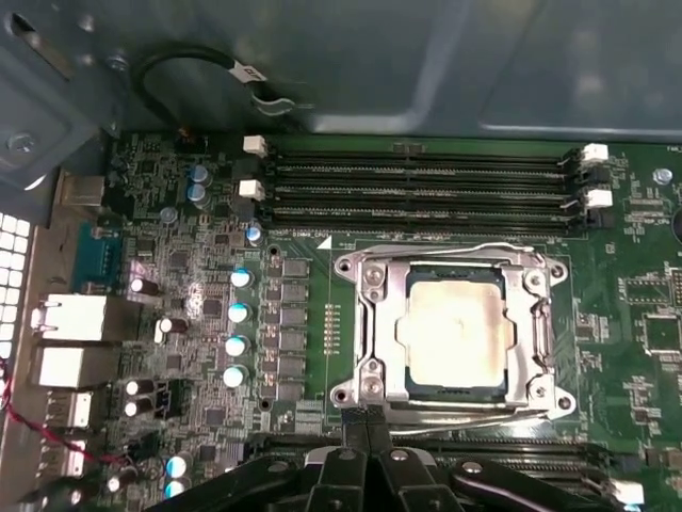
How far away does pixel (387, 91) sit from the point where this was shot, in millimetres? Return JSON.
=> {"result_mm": 171}
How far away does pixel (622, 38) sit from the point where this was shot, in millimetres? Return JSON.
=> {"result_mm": 134}
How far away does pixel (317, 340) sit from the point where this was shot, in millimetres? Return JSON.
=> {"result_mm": 183}
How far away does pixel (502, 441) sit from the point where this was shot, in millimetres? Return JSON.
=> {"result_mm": 172}
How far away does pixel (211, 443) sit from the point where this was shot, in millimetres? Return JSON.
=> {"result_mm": 176}
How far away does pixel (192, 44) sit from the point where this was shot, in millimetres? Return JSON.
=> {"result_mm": 144}
